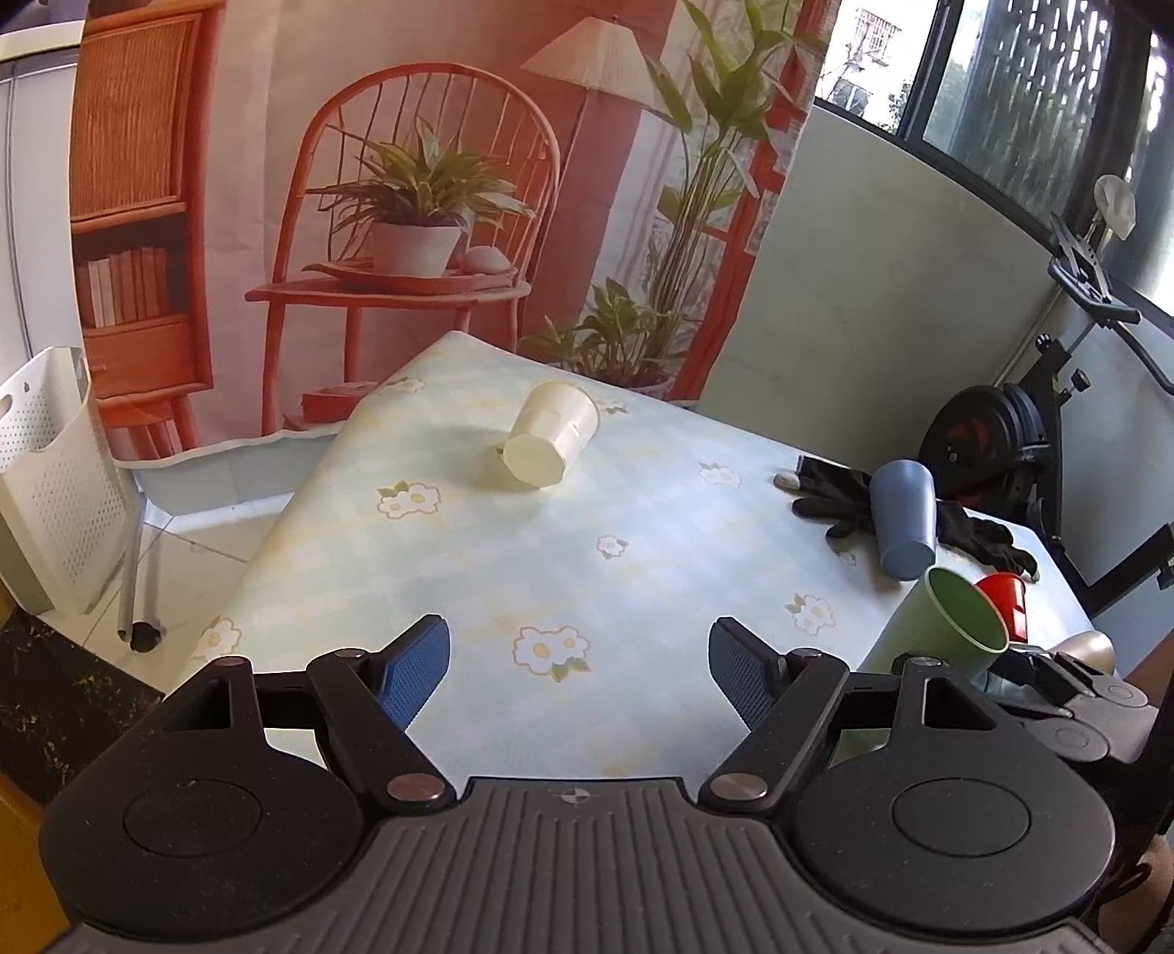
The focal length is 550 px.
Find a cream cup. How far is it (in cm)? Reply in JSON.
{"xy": [549, 445], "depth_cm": 38.1}
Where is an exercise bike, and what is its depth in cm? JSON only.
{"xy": [1028, 434], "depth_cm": 98.6}
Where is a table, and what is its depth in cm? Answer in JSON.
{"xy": [455, 588], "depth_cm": 31.9}
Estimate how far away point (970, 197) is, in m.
1.043
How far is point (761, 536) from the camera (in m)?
0.435
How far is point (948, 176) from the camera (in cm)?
104.8
